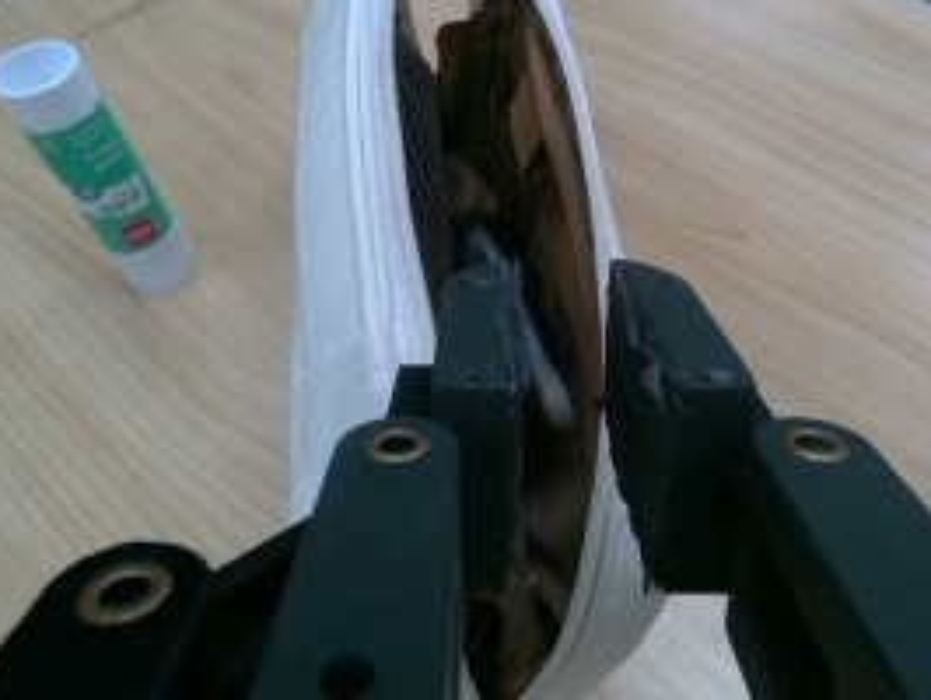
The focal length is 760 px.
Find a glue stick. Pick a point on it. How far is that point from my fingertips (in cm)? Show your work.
Where the fingertips would meet: pixel (559, 323), depth ≈ 11.2 cm
Glue stick: pixel (89, 166), depth ≈ 23.2 cm
Forward = object depth - fingertip depth = 23.2 - 11.2 = 12.0 cm
Right of the fingertips ≈ -13.4 cm
Down from the fingertips ≈ -4.1 cm
Distance = √(forward² + right² + down²) = √(12.0² + (-13.4)² + (-4.1)²) = 18.4 cm
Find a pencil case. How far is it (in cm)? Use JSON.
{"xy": [358, 211], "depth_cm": 15.2}
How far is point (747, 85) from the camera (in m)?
0.34
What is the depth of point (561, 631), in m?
0.12
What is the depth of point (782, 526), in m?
0.07
